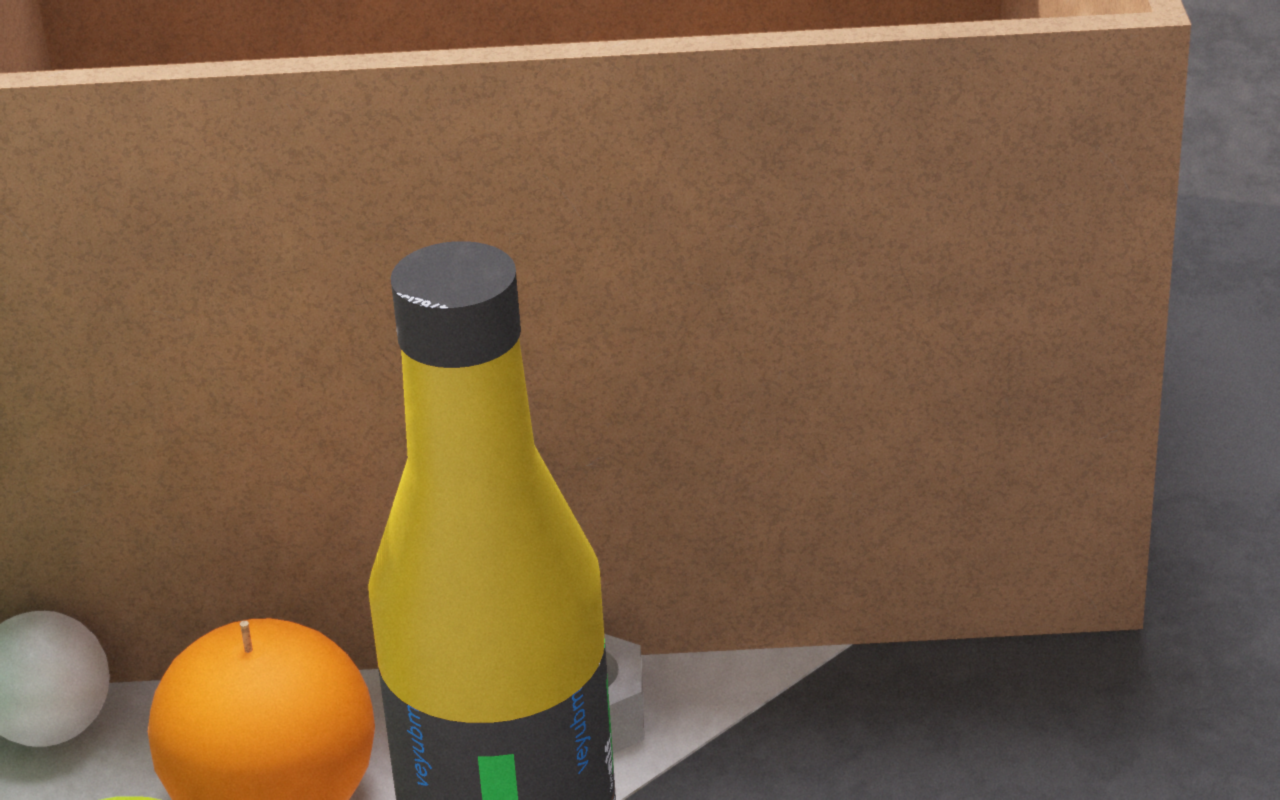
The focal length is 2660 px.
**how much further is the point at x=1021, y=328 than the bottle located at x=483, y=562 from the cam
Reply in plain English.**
The point at x=1021, y=328 sits 14.6 centimeters further back.

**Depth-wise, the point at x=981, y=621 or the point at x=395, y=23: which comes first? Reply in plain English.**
The point at x=981, y=621 is the nearer one.

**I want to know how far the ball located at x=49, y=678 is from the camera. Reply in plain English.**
Depth: 82.5 centimeters.

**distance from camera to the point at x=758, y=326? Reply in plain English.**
It's 80.1 centimeters away.

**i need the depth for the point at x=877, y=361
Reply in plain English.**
Close to 81.0 centimeters.

